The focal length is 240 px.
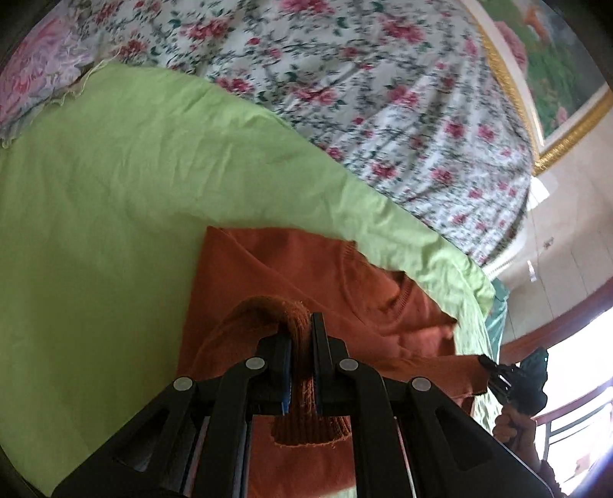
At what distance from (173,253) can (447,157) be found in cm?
41.6

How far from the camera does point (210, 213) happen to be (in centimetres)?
21.5

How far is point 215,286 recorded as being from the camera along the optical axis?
7.17 inches

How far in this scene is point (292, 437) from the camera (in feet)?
0.290

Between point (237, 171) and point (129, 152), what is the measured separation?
4.82 inches

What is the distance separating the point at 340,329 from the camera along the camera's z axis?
0.258m

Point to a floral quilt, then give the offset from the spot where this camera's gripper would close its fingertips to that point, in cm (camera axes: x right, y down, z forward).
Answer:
[383, 96], offset (10.6, -24.5, 11.3)

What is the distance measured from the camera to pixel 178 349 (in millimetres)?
156

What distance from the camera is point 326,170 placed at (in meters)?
0.318

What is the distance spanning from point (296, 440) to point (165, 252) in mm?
171

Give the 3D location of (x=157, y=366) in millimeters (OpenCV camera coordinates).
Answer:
(-110, 83, 140)

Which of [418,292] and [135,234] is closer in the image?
[135,234]

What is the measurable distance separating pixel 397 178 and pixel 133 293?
16.03 inches

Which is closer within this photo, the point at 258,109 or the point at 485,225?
the point at 258,109

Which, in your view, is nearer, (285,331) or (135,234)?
(285,331)

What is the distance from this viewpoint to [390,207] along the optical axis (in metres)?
0.405

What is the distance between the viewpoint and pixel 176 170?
198 millimetres

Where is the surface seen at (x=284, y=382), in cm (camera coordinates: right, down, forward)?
(-0.6, 4.4, 7.4)
